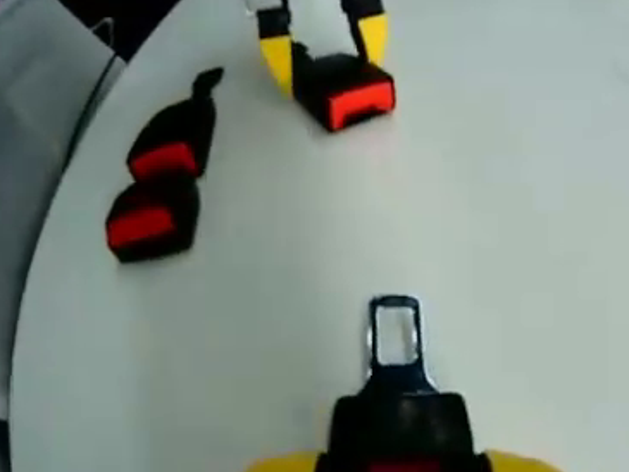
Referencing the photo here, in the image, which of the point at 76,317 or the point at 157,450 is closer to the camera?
the point at 157,450

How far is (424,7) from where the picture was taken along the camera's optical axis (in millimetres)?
361

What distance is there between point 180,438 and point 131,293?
8.5cm

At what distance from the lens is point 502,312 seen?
14.3 centimetres

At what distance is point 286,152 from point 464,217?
0.113m

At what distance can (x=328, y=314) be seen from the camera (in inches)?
6.19

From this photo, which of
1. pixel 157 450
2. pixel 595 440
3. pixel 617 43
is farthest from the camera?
pixel 617 43

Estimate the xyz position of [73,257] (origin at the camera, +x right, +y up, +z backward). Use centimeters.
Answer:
(-17.0, -0.6, -21.4)

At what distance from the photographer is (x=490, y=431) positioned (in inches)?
4.53

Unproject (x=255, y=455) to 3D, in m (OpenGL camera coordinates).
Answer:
(-0.027, -0.086, -0.127)

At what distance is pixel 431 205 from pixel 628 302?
4.65 inches

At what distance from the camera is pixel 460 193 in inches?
7.27

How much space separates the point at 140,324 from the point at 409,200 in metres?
0.155

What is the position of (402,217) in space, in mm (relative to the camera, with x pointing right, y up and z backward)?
(44, 10, -181)

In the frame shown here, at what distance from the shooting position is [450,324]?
0.144 m

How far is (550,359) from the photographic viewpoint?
0.413ft

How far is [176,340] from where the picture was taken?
0.163m

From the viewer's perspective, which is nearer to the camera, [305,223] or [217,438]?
[217,438]

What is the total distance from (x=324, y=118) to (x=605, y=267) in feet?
0.597

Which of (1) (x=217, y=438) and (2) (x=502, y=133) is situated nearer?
(1) (x=217, y=438)

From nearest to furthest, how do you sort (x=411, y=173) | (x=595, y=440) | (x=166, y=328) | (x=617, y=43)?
(x=595, y=440) < (x=166, y=328) < (x=411, y=173) < (x=617, y=43)

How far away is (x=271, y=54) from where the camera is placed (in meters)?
0.219

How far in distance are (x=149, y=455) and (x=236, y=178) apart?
159 mm
